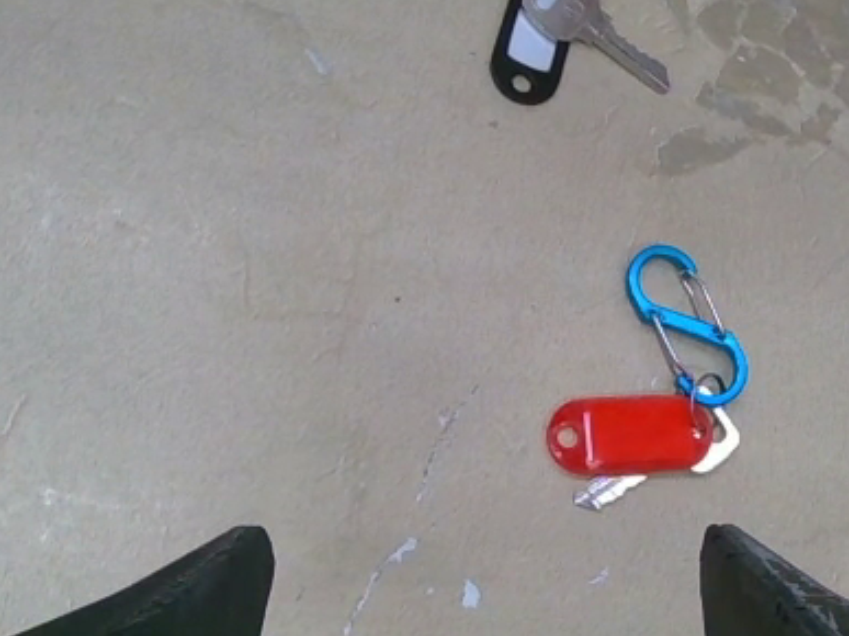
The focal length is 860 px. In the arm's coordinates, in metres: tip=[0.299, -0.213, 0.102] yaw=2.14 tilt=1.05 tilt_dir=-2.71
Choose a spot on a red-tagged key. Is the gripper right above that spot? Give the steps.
Red-tagged key: at (635, 435)
Where the gripper would land: (419, 556)
Offset right in the image ≈ 0.060 m
Offset up in the image ≈ 0.035 m
Image right, in the arm's axes = (cos(yaw), sin(yaw)) = (cos(2.14), sin(2.14)) = (-0.539, 0.842)
Image up, in the arm's axes = (-sin(yaw), cos(yaw)) = (-0.842, -0.539)
Move = offset right × image right + offset up × image up = 0.060 × (-0.539, 0.842) + 0.035 × (-0.842, -0.539) = (-0.062, 0.032) m
Target = tip + move = (0.299, -0.213) + (-0.062, 0.032) = (0.237, -0.181) m
Distance to move = √((-0.062)² + 0.032²) = 0.070 m
Lined up (within 0.02 m)? 0.070 ≥ 0.02, so no
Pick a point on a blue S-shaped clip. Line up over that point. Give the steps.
Blue S-shaped clip: at (685, 319)
Where the gripper would land: (419, 556)
Offset right in the image ≈ 0.076 m
Offset up in the image ≈ 0.070 m
Image right, in the arm's axes = (cos(yaw), sin(yaw)) = (cos(2.14), sin(2.14)) = (-0.539, 0.842)
Image up, in the arm's axes = (-sin(yaw), cos(yaw)) = (-0.842, -0.539)
Move = offset right × image right + offset up × image up = 0.076 × (-0.539, 0.842) + 0.070 × (-0.842, -0.539) = (-0.100, 0.026) m
Target = tip + move = (0.299, -0.213) + (-0.100, 0.026) = (0.199, -0.187) m
Distance to move = √((-0.100)² + 0.026²) = 0.103 m
Already lined up (within 0.02 m)? 0.103 ≥ 0.02, so no
